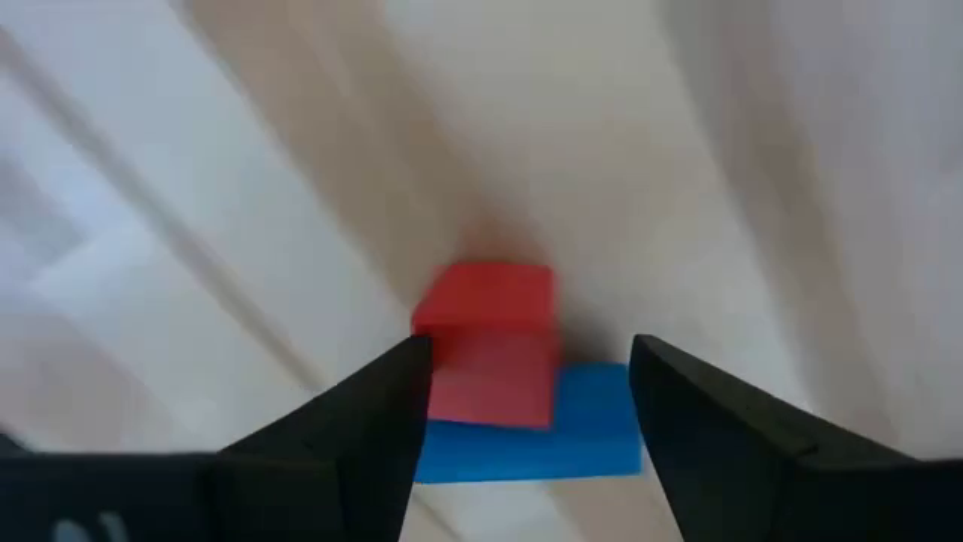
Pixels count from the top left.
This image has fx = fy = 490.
(1) In the picture, do the jaws of the gripper sit to the left or to the right of the blue block at <580, 429>?
Solution: left
(2) which direction should the gripper slide sideways so it gets closer to the red block at <485, 339>?
Solution: left
(3) To bring the blue block at <580, 429> over to the red block at <485, 339>, does the robot need to move it down or up in the image?
Solution: up
